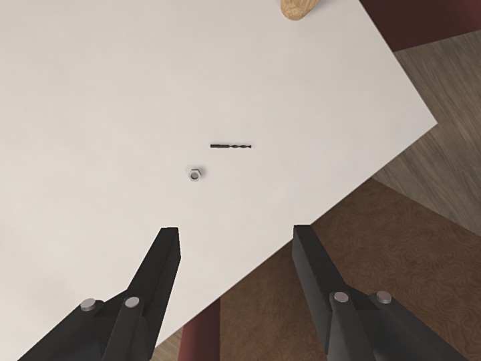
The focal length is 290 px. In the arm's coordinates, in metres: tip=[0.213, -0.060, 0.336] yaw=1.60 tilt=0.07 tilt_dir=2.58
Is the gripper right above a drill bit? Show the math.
Drill bit: pixel (228, 146)
Where the gripper would land: (227, 152)
Offset right in the picture ≈ 0.002 m
Offset up in the picture ≈ 0.011 m
Picture right, in the arm's axes = (cos(yaw), sin(yaw)) = (cos(1.60), sin(1.60)) = (-0.029, 1.000)
Picture up, in the arm's axes = (-sin(yaw), cos(yaw)) = (-1.000, -0.029)
Move = offset right * picture right + offset up * picture up = 0.002 * (-0.029, 1.000) + 0.011 * (-1.000, -0.029) = (-0.011, 0.002) m
New position = tip + move = (0.213, -0.060) + (-0.011, 0.002) = (0.202, -0.058) m
Length of the move = sqrt((-0.011)^2 + 0.002^2) = 0.011 m
Lined up (within 0.02 m)? 0.011 < 0.02, so yes
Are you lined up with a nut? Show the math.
Nut: pixel (194, 178)
Where the gripper would land: (227, 152)
Offset right in the picture ≈ -0.048 m
Offset up in the picture ≈ -0.035 m
Picture right, in the arm's axes = (cos(yaw), sin(yaw)) = (cos(1.60), sin(1.60)) = (-0.029, 1.000)
Picture up, in the arm's axes = (-sin(yaw), cos(yaw)) = (-1.000, -0.029)
Move = offset right * picture right + offset up * picture up = -0.048 * (-0.029, 1.000) + (-0.035) * (-1.000, -0.029) = (0.036, -0.047) m
New position = tip + move = (0.213, -0.060) + (0.036, -0.047) = (0.249, -0.107) m
Length of the move = sqrt(0.036^2 + (-0.047)^2) = 0.059 m
Lined up (within 0.02 m)? 0.059 >= 0.02, so no
